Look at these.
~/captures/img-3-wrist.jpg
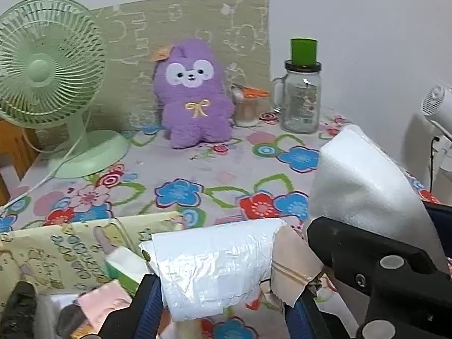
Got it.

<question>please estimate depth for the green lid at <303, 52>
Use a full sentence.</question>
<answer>The z-distance from the camera to the green lid at <303, 52> is 20.8 inches.</answer>
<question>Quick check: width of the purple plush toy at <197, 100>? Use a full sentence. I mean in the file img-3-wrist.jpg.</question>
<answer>The purple plush toy at <197, 100> measures 4.8 inches across.</answer>
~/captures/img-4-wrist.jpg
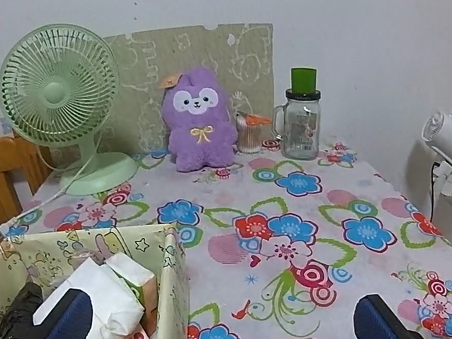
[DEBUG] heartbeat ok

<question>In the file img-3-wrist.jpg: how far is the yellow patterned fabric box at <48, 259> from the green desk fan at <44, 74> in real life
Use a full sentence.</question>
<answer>The real-world distance between the green desk fan at <44, 74> and the yellow patterned fabric box at <48, 259> is approximately 11.0 inches.</answer>
